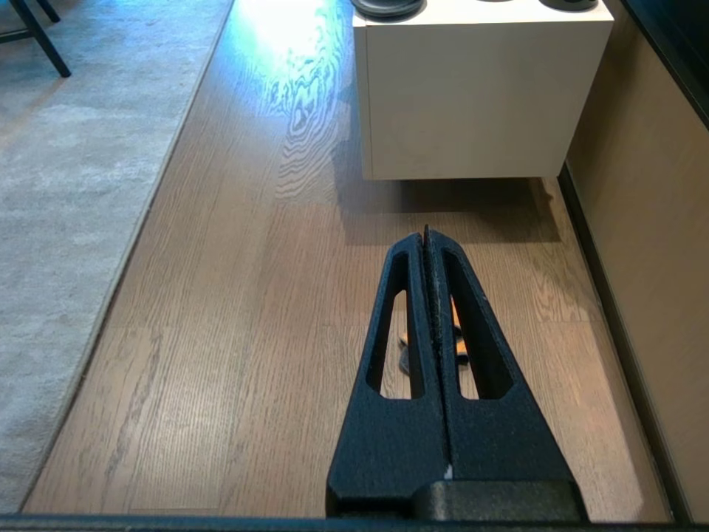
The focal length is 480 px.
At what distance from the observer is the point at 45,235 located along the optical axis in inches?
40.15

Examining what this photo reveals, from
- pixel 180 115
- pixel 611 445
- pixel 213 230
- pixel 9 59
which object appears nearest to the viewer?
pixel 611 445

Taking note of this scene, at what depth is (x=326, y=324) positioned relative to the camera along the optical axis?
854 millimetres

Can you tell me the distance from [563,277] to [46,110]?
4.474 feet

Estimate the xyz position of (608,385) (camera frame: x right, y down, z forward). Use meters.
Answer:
(0.418, 0.197, 0.754)

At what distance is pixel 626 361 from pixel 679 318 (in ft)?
0.53

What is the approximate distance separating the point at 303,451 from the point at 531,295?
0.49 meters

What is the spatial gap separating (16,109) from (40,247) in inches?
22.02

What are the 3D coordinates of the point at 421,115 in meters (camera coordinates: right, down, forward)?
(0.112, -0.257, 0.802)

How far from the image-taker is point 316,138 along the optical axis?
1185mm

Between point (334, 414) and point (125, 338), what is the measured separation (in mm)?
404

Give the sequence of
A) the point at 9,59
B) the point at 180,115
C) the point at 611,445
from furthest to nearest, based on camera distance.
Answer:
the point at 9,59 → the point at 180,115 → the point at 611,445

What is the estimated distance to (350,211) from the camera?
1.02 m

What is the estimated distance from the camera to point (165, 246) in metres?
0.99

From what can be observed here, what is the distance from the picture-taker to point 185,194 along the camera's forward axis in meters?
1.08

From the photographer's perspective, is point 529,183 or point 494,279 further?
point 529,183

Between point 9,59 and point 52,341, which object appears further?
point 9,59

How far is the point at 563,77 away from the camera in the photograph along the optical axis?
741 millimetres

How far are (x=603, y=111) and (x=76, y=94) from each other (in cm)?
133.6

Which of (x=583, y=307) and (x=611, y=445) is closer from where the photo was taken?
(x=611, y=445)

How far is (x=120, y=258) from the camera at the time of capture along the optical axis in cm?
96.8

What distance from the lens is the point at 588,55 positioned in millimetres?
712

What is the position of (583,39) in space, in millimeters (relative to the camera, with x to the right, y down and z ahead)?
(346, -345, 693)
